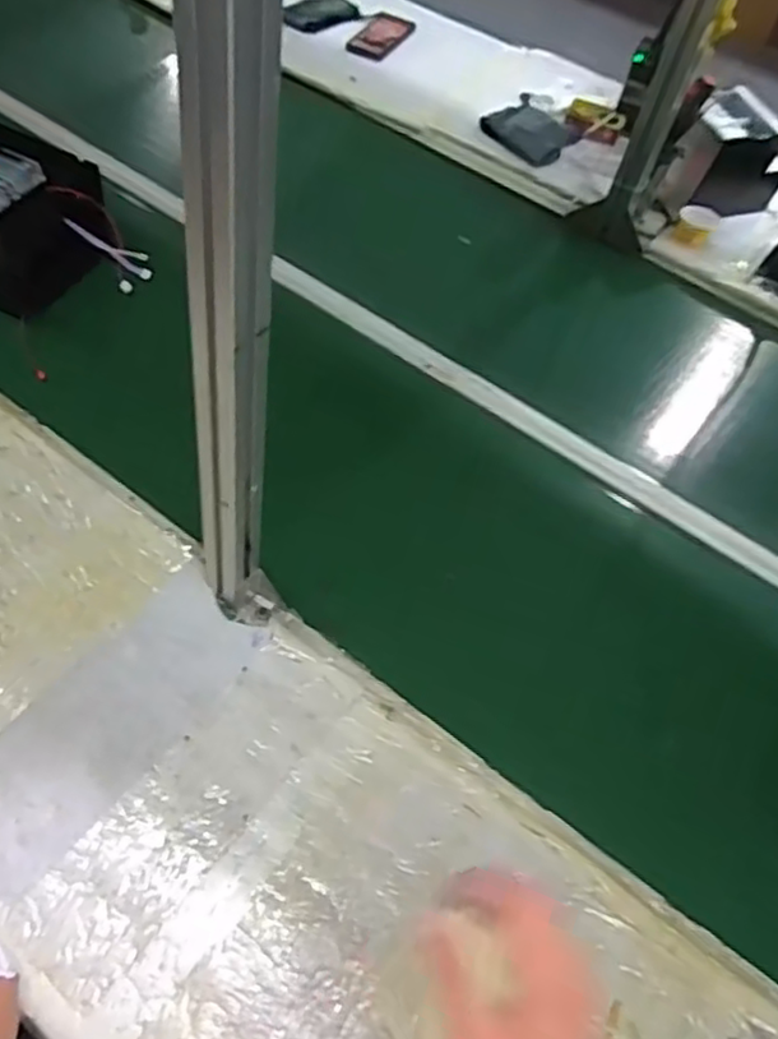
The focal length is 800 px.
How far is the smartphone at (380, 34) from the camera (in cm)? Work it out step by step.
Edges: (346, 50), (414, 23)
True size across the view ≈ 14.0 cm
Size in pixels = sqrt((414 - 346)^2 + (50 - 23)^2) = 73 px
Distance from the camera = focal length * true size / size in pixels = 800 * 14.0 / 73 = 153.4 cm
